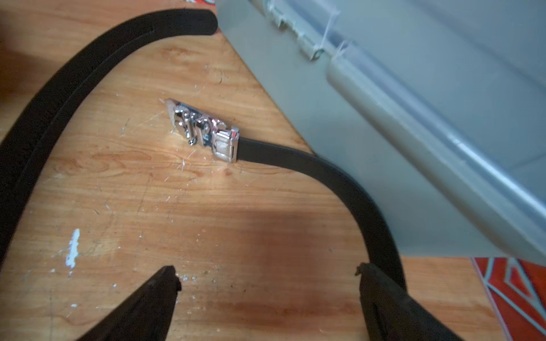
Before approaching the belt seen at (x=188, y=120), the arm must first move 79 millimetres to the left and 43 millimetres up.
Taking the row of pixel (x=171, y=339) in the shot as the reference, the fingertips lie above it.
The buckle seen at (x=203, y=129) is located 143 millimetres from the end effector's fingertips.
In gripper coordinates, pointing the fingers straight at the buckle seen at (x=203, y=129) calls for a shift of 65 millimetres to the left and 35 millimetres up.
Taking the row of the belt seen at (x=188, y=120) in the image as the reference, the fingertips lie below it.
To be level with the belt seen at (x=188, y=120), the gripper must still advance 124 millimetres.
